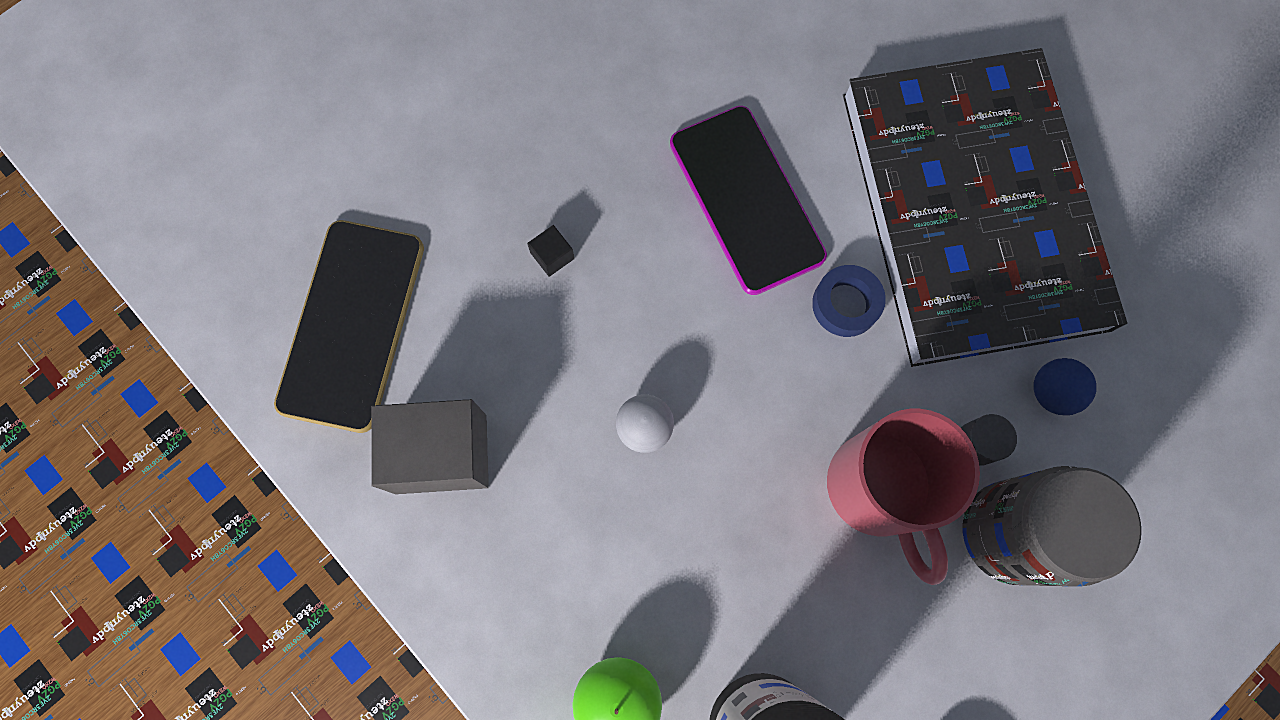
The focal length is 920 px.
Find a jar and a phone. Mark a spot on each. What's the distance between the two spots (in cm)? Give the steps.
Jar: pixel (1053, 528), depth ≈ 56.7 cm
Phone: pixel (349, 326), depth ≈ 70.7 cm
Offset in the image plane ≈ 49.5 cm
Depth offset = 70.7 - 56.7 = 14.0 cm
Distance = sqrt(offset in the image plane^2 + depth offset^2) = sqrt(49.5^2 + 14.0^2) = 51.4 cm
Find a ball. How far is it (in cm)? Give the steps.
Position in the image: (644, 423)
Opposite edges: (624, 403), (665, 443)
Size in pixels = sqrt((665 - 624)^2 + (443 - 403)^2) = 57 px
Real size ≈ 4.1 cm
Distance from the camera = focal length * real size / size in pixels = 920 * 4.1 / 57 = 66.2 cm
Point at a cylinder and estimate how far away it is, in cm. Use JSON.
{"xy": [991, 438], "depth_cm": 66.5}
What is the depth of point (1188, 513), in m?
0.686
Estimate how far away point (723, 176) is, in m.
0.737
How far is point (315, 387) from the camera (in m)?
0.696
